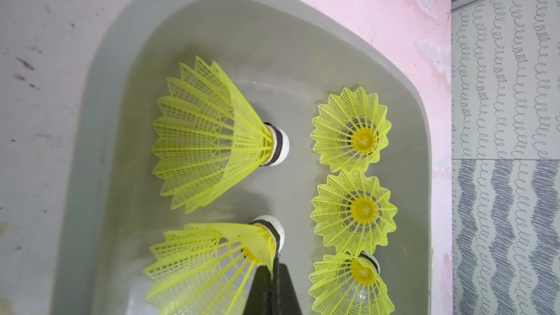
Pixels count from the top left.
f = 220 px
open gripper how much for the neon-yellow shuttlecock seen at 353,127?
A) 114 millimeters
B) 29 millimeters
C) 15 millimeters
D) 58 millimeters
D) 58 millimeters
